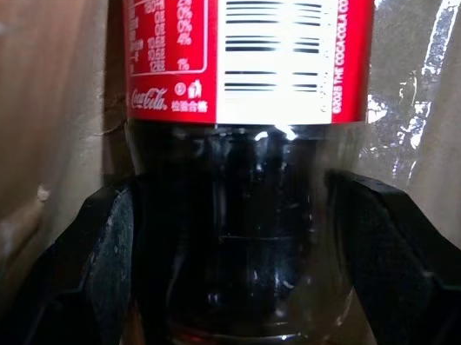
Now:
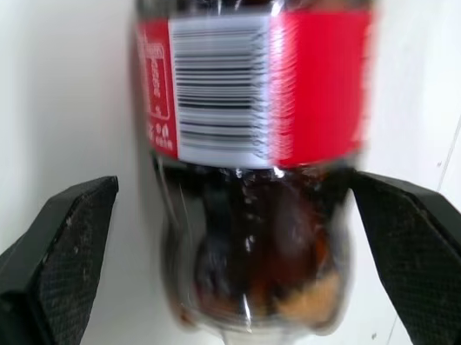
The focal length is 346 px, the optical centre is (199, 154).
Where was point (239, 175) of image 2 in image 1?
moved
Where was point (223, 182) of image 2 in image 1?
moved
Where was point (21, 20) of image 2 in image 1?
out of view
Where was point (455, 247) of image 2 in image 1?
on the gripper
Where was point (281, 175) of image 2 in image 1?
moved
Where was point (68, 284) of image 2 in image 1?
on the gripper
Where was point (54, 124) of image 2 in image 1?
out of view
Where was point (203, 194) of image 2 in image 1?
on the gripper
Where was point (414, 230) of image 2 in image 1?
on the gripper
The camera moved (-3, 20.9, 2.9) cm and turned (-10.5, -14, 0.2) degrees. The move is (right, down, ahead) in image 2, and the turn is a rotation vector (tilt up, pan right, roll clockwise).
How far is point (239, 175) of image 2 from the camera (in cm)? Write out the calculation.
In image 1: it moved, so can't triangulate
Estimated depth ≈ 7.3 cm
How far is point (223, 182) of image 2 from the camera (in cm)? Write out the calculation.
In image 1: it moved, so can't triangulate
Estimated depth ≈ 7.3 cm
